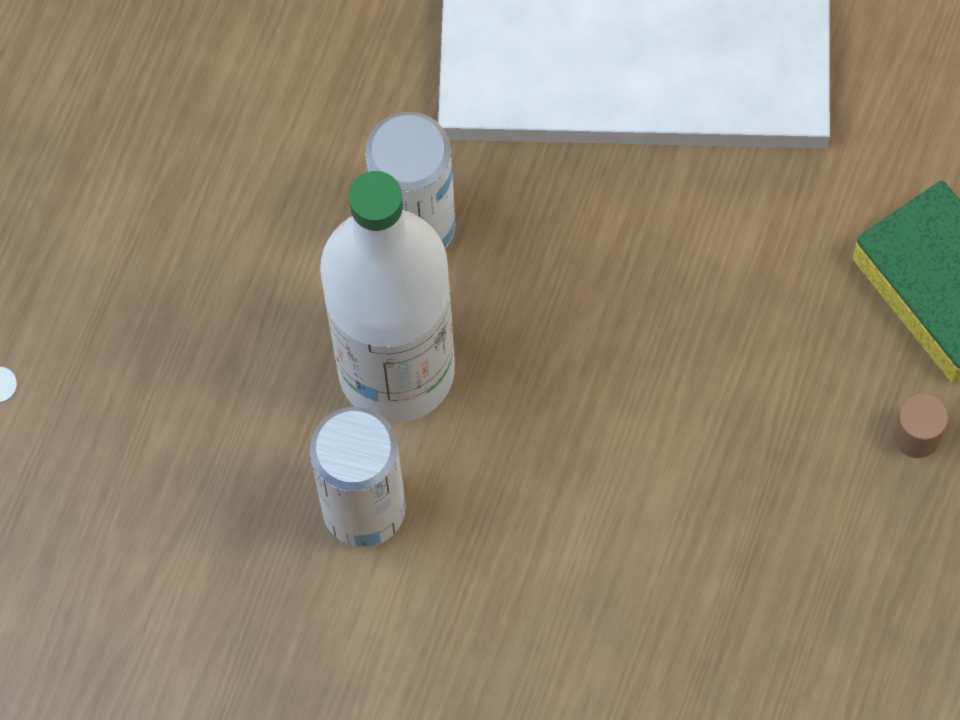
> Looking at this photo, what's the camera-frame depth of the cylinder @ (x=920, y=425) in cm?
213cm
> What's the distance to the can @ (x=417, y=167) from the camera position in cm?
210cm
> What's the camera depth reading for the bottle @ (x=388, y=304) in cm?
199cm
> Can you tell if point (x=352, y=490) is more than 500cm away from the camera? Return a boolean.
False
